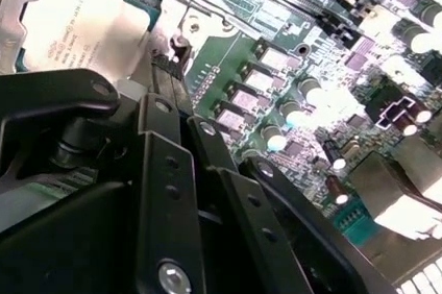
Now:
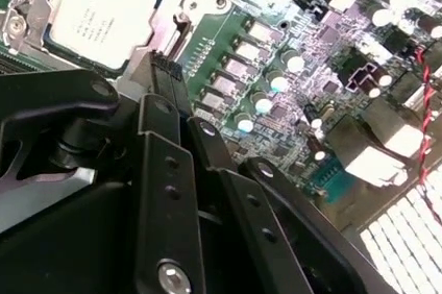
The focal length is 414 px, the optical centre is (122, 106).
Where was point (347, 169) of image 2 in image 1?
[376, 219]
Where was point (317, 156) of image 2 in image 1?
[338, 200]
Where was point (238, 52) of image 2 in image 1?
[247, 82]
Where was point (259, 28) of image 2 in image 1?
[272, 54]
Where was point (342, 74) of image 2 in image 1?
[370, 107]
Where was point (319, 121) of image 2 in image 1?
[342, 161]
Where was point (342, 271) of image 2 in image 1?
on the gripper
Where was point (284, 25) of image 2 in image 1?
[302, 50]
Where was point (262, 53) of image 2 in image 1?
[276, 83]
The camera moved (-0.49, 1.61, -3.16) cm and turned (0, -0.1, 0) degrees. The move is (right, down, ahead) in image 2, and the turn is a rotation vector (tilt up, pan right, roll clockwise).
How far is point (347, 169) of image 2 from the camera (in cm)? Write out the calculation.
Same point in image 1: (376, 219)
Lens distortion: small
With the camera's turn undone = (376, 219) rotated by (0, 0.1, 0) degrees = (377, 219)
Parallax in y = 219 - 169 = 50 px
Pixels from centre = 219 - 106 = 113 px
Depth = (focal length * move down - pixels from centre * move ahead) / parallax = (414 * 1.61 - 113 * (-3.16)) / 50 = (666.54 - (-357.08)) / 50 = 1023.62 / 50 = 20.5 cm
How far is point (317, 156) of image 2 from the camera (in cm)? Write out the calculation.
Same point in image 1: (338, 200)
Lens distortion: small
With the camera's turn undone = (338, 200) rotated by (0, 0.1, 0) degrees = (339, 200)
Parallax in y = 200 - 156 = 44 px
Pixels from centre = 200 - 106 = 94 px
Depth = (focal length * move down - pixels from centre * move ahead) / parallax = (414 * 1.61 - 94 * (-3.16)) / 44 = (666.54 - (-297.04)) / 44 = 963.58 / 44 = 21.9 cm
